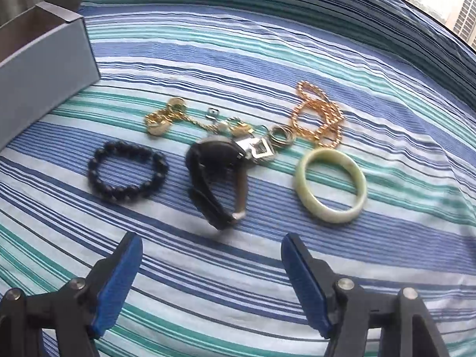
Which side, right or left, should the arm veer to avoid clipping the white box @ [37, 59]?
Answer:
Right
To keep the part of the white box @ [37, 59] in the shot while discarding one half, right or left, which half goes?
Answer:
Right
